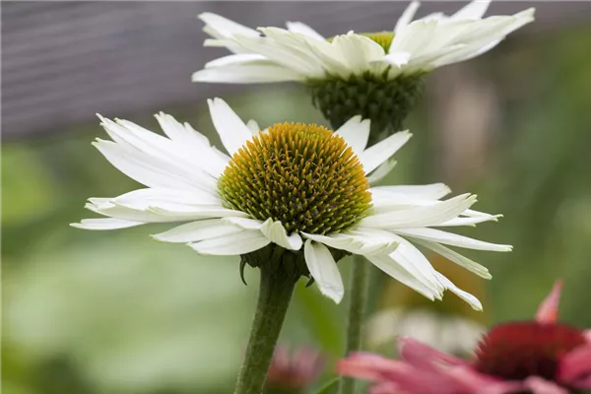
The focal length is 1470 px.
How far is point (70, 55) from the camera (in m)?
0.790
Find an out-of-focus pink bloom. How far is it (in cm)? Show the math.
Location: (294, 369)
Opposite edges: (265, 383), (322, 356)
Size in the image = sqrt((322 - 265)^2 + (383 - 356)^2) = 63 px
Physical size ≈ 2.6 cm
Distance from the camera = focal length * physical size / size in the image = 1470 * 2.6 / 63 = 60.7 cm
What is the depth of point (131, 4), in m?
0.796
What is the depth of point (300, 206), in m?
0.413
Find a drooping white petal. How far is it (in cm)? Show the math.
Location: (158, 211)
Opposite edges: (85, 207), (246, 215)
Size in the image = sqrt((246 - 85)^2 + (215 - 207)^2) = 161 px
Physical size ≈ 4.2 cm
Distance from the camera = focal length * physical size / size in the image = 1470 * 4.2 / 161 = 38.3 cm
